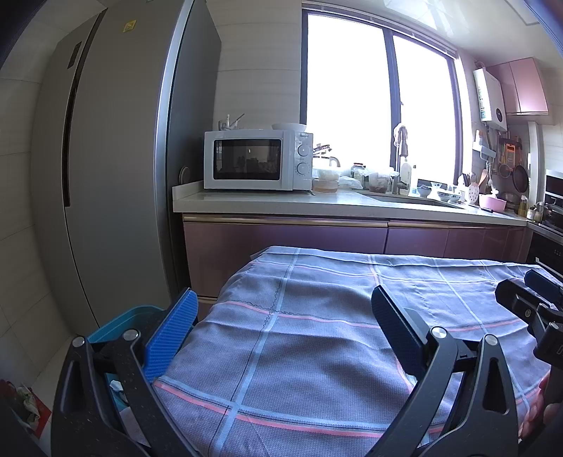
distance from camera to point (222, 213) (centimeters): 69
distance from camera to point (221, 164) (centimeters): 85
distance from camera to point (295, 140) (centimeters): 83
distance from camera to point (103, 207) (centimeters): 56
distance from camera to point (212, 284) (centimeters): 75
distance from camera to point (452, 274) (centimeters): 38
